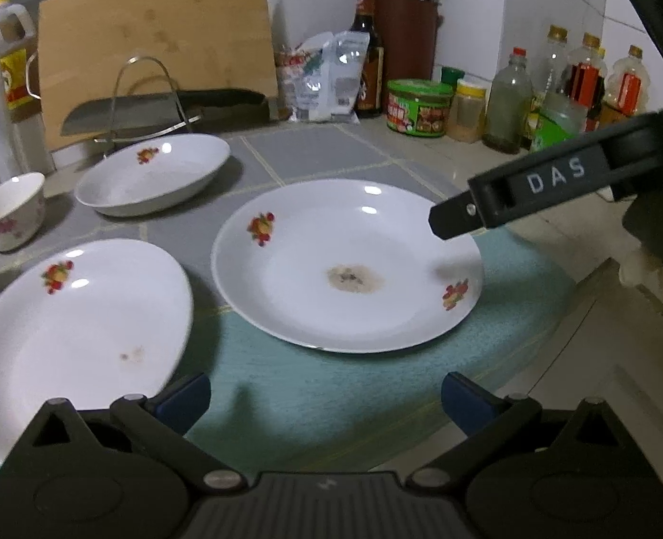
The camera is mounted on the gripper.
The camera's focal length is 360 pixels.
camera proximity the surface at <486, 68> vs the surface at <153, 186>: the surface at <153, 186>
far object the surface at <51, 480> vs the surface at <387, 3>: the surface at <387, 3>
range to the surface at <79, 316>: 0.21m
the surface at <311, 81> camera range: 0.50m
